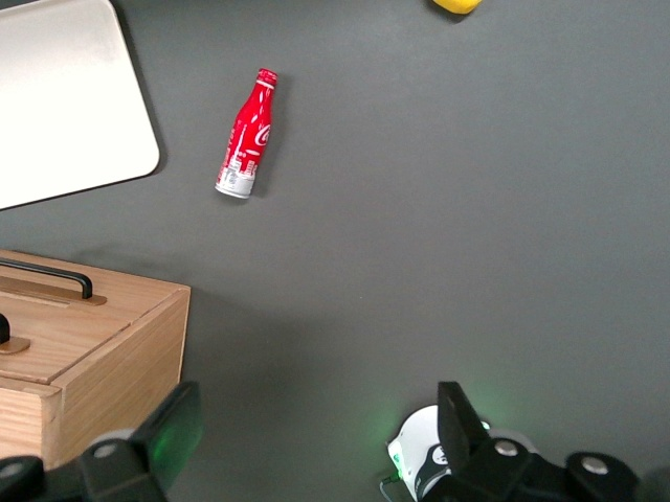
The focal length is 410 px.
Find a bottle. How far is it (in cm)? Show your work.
Position in the image: (249, 133)
Opposite edges: (230, 195), (270, 70)
Span in the image = √((270 − 230)² + (195 − 70)²) = 131 px
True span ≈ 18.7 cm
Depth = focal length × true span ÷ span in the image = 410 × 18.7 ÷ 131 = 58.5 cm
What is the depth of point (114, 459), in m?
0.093
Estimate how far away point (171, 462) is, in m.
0.117
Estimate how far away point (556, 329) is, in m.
0.674
